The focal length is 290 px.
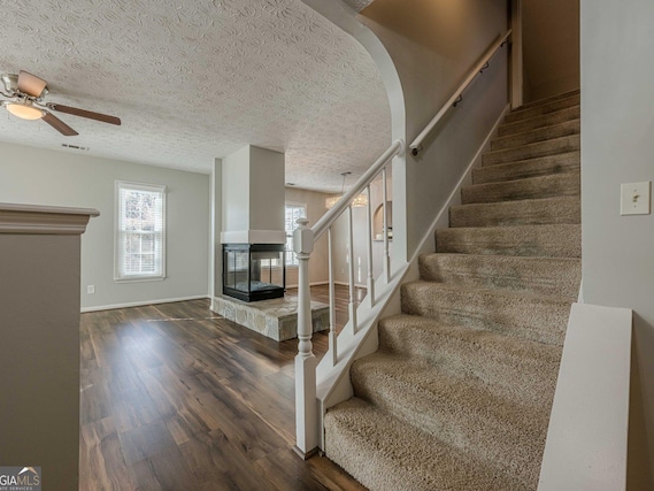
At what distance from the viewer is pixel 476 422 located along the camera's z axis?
3.71 ft

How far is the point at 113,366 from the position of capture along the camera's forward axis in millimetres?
2599

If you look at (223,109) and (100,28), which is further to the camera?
(223,109)

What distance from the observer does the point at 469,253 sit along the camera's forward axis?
6.75 feet

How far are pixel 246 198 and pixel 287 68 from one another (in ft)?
7.10

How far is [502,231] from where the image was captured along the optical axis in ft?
6.23

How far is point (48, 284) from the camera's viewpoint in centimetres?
77

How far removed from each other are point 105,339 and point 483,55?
5.06m

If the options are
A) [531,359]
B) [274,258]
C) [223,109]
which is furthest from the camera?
[274,258]

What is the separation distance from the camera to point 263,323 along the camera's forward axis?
3.46m

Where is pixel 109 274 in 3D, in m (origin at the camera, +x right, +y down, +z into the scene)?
(-3.49, 0.46, 4.79)

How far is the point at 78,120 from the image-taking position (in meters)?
3.35

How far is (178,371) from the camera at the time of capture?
2463mm

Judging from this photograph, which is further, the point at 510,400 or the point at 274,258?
the point at 274,258

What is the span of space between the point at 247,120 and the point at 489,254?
291 centimetres

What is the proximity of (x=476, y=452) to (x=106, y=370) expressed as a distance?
2.82m

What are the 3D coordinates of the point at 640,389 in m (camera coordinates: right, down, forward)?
(1.10, 0.50, 0.98)

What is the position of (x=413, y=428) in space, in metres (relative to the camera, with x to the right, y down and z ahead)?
(0.39, 0.83, 1.30)

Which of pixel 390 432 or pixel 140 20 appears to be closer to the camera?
pixel 390 432

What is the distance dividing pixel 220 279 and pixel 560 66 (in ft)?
19.3

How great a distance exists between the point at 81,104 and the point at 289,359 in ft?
10.9

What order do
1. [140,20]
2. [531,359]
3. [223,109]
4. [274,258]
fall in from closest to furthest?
[531,359], [140,20], [223,109], [274,258]

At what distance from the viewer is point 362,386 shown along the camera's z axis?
60.5 inches
